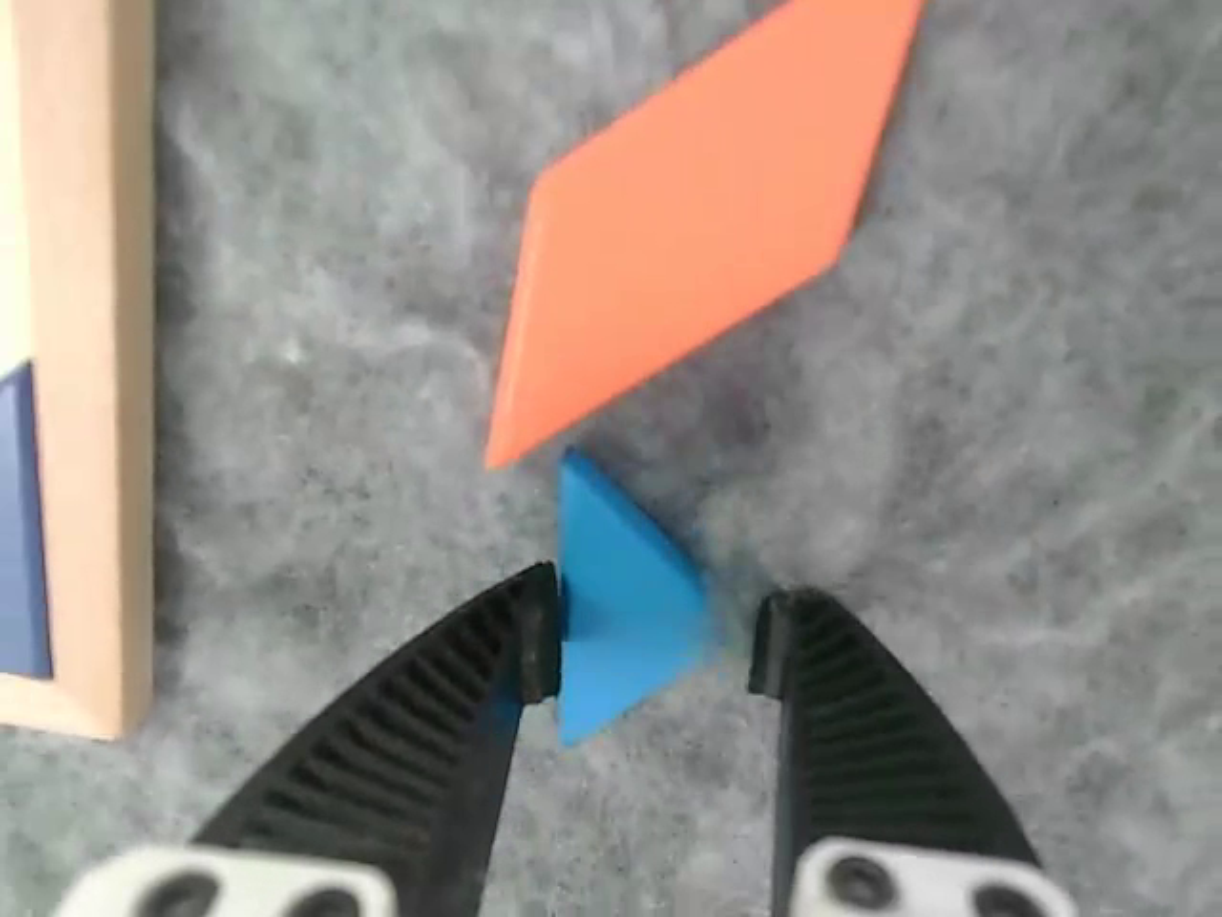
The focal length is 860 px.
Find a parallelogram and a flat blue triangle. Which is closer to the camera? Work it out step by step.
Parallelogram: pixel (703, 213), depth: about 9.3 cm
Flat blue triangle: pixel (615, 574), depth: about 11.5 cm
Compare the depths: 9.3 < 11.5
Closer: parallelogram
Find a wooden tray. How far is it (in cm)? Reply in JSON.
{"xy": [79, 381], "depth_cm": 10.2}
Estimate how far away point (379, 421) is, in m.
0.114
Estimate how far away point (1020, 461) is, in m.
0.116
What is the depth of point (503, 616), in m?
0.110
